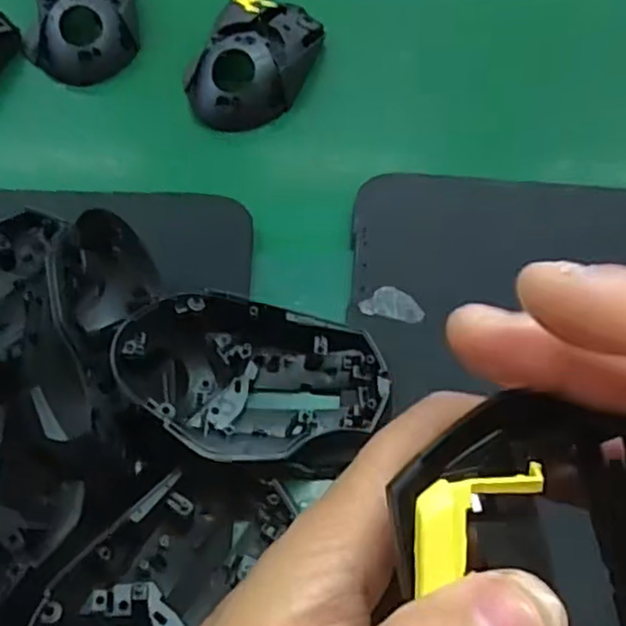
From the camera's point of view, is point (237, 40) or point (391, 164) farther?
point (391, 164)

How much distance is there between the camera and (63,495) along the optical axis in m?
0.249

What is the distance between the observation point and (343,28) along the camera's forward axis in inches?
34.61

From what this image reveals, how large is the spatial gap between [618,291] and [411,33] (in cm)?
84.5

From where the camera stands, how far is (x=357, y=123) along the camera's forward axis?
0.925m

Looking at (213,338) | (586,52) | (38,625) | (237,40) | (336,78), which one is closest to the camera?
(38,625)

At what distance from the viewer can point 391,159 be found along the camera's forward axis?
93.5cm

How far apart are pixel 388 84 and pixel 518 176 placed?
0.676 ft

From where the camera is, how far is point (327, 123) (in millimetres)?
924

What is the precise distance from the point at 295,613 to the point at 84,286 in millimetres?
222

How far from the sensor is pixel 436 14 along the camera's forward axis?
862mm

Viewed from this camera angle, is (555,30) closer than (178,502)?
No

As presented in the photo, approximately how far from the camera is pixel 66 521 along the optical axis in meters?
0.245

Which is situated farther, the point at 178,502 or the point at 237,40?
the point at 237,40

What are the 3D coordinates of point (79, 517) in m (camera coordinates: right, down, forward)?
(-0.086, 0.075, 0.247)

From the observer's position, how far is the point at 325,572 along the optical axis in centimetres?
14.2

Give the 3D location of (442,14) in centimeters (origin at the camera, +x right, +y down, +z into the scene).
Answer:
(16.0, -37.0, 86.1)

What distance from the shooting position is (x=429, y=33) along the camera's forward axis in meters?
0.872

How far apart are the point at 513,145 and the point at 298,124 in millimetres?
278

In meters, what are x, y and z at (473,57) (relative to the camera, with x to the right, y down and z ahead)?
(0.202, -0.322, 0.872)

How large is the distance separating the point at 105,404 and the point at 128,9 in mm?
285

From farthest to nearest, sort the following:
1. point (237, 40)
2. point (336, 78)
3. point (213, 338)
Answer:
1. point (336, 78)
2. point (237, 40)
3. point (213, 338)

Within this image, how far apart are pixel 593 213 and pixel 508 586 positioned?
0.310m
